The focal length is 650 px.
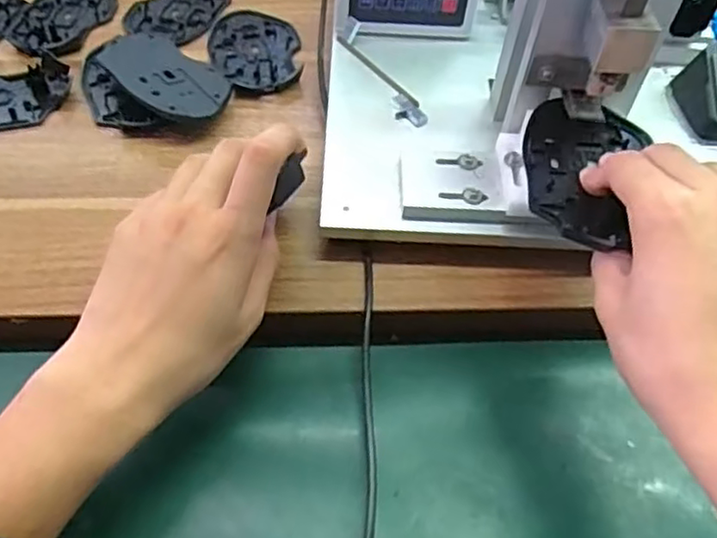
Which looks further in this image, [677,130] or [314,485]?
[677,130]

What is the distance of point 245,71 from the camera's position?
0.503 m

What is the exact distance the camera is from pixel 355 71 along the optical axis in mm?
473

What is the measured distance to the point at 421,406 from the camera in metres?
0.371

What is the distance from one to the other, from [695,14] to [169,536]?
1.584 feet

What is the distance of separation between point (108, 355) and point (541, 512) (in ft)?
0.764

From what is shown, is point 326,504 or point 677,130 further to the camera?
point 677,130

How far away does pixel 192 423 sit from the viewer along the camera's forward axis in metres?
0.362

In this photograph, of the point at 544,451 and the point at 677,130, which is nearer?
the point at 544,451

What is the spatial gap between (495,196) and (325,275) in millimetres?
111

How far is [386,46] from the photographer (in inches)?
19.59

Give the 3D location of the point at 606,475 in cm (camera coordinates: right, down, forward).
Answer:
(13.3, 11.1, 35.4)

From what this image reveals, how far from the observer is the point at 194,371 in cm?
29.9

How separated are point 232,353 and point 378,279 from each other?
0.351 ft

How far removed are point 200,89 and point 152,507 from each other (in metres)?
0.287

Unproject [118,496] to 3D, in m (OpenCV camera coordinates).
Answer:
(-0.125, 0.118, 0.332)

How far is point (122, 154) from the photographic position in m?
0.447

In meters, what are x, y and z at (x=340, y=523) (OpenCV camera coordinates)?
(-0.009, 0.130, 0.330)

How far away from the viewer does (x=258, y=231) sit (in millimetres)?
303

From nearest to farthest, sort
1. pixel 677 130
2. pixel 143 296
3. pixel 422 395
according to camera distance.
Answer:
1. pixel 143 296
2. pixel 422 395
3. pixel 677 130

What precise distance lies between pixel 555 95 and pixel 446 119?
8.0cm

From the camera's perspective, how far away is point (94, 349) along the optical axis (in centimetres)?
28.7

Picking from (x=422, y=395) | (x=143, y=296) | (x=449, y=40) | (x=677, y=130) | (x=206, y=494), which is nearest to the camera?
(x=143, y=296)
